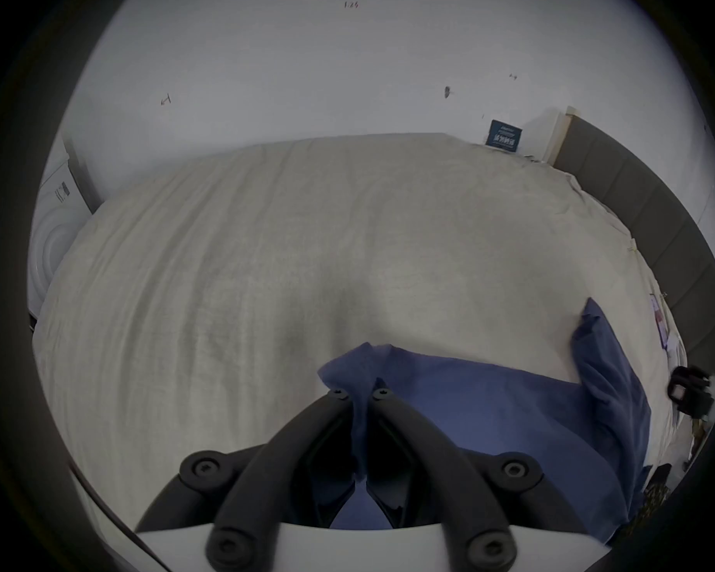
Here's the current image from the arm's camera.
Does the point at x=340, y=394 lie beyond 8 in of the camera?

No.

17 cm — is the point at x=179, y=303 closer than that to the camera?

No.

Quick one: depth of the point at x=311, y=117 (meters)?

Roughly 0.570 m.

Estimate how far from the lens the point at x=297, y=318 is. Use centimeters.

Roughly 20.6 cm.

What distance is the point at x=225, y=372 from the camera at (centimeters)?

Roughly 17.0 cm.

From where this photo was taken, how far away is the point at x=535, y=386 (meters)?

Roughly 0.153 m.

